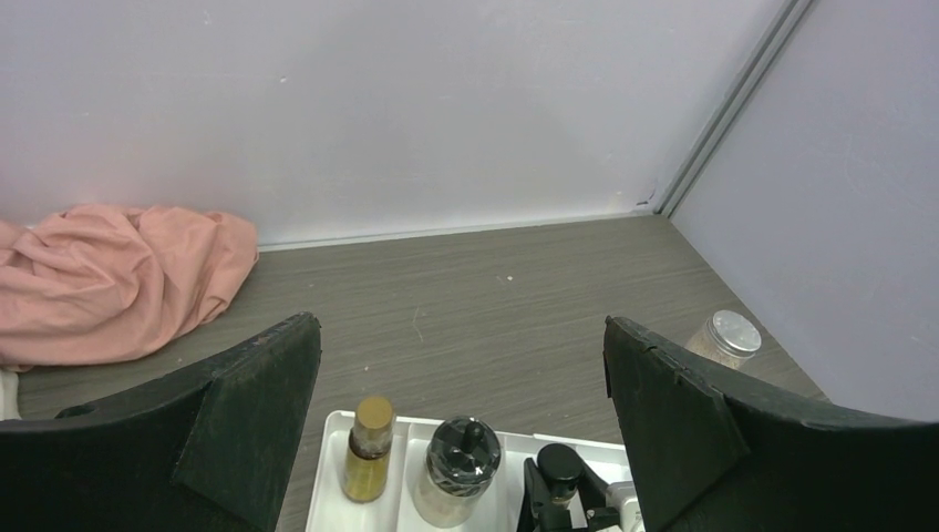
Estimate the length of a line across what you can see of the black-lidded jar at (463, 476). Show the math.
True size ≈ 5.7 cm
Edge pixels: (426, 458), (487, 488)
Apparent size = √((487 − 426)² + (488 − 458)²) = 68 px
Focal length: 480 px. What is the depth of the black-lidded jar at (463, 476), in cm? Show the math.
Depth = focal length × true size ÷ apparent size = 480 × 5.7 ÷ 68 = 40.2 cm
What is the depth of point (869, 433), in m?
0.051
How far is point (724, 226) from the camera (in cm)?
85.6
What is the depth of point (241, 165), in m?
0.584
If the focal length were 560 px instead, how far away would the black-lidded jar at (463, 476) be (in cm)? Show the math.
Depth = focal length × true size ÷ apparent size = 560 × 5.7 ÷ 68 = 46.9 cm
